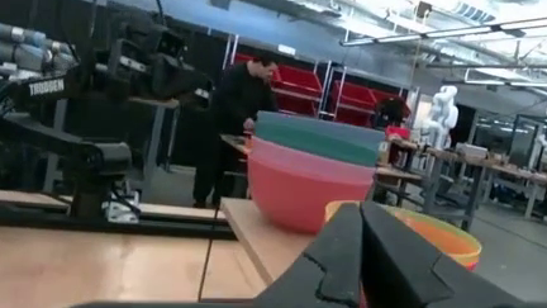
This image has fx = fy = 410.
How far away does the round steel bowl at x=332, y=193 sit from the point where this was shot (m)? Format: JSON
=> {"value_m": null}
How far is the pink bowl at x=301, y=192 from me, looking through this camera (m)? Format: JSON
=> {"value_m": 0.42}
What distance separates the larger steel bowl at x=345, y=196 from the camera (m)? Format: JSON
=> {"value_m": null}
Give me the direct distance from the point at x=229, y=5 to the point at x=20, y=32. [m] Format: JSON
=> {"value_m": 2.91}
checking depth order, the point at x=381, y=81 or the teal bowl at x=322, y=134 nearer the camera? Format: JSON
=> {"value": "teal bowl at x=322, y=134"}
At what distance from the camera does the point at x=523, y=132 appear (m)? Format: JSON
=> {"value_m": 5.27}
